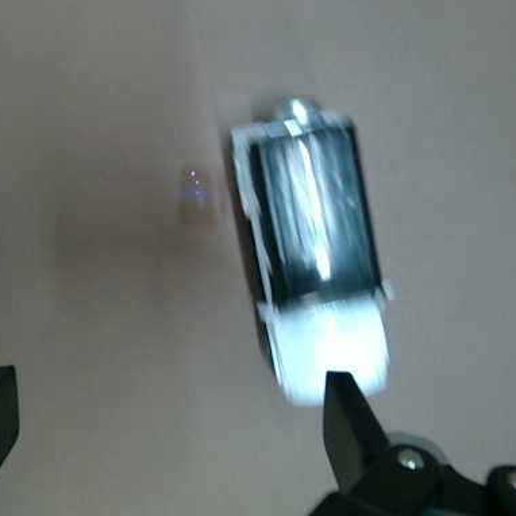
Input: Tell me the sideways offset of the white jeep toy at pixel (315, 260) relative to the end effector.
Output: Right by 5.5 cm.
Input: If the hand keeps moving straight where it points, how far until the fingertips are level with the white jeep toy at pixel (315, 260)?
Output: 5.6 cm.
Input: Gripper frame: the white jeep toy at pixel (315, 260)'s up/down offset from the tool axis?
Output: Up by 2.6 cm.
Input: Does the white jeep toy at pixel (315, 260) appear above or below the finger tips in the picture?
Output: Above.
